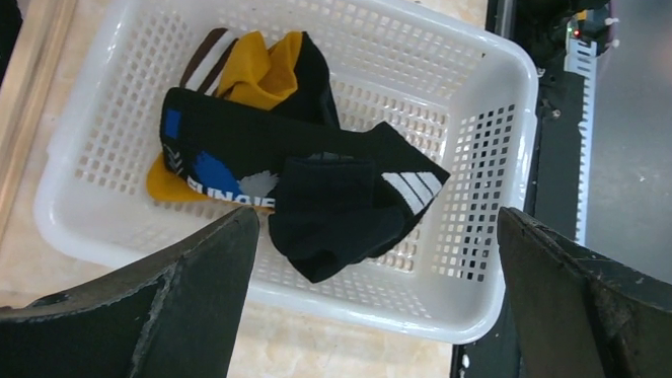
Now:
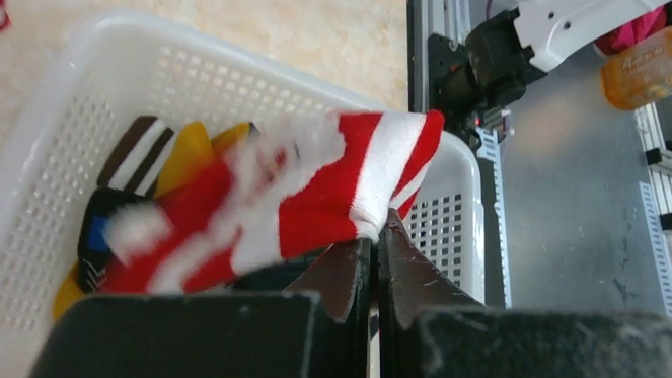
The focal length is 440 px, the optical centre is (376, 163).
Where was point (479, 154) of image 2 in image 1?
[567, 67]
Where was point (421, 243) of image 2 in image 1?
[473, 154]
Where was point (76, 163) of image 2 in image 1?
[155, 67]
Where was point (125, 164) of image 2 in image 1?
[198, 69]
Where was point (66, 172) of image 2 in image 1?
[146, 73]
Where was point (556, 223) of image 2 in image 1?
[664, 150]
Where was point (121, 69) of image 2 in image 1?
out of view
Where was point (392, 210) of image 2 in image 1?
moved
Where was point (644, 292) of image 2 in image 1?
out of view
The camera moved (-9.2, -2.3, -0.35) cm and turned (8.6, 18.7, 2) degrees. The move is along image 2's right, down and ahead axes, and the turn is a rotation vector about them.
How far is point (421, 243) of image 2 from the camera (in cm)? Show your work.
In image 1: (473, 154)
Lens distortion: small
With the camera's turn undone = (473, 154) rotated by (-8.6, -18.7, -2) degrees = (328, 220)
Shift in x = 328 - 421 = -93 px
Pixels from centre = 328 - 376 = -48 px
Depth = (focal length * move right - pixels from centre * move ahead) / shift = (440 * (-9.2) - (-48) * (-0.35)) / (-93) = (-4048 - 16.8) / (-93) = -4064.8 / (-93) = 43.7 cm
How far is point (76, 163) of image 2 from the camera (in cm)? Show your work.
In image 1: (155, 67)
Lens distortion: small
With the camera's turn undone = (155, 67) rotated by (-8.6, -18.7, -2) degrees = (-64, 131)
Shift in x = -64 - 76 = -140 px
Pixels from centre = -64 - 376 = -440 px
Depth = (focal length * move right - pixels from centre * move ahead) / shift = (440 * (-9.2) - (-440) * (-0.35)) / (-140) = (-4048 - 154) / (-140) = -4202 / (-140) = 30.0 cm
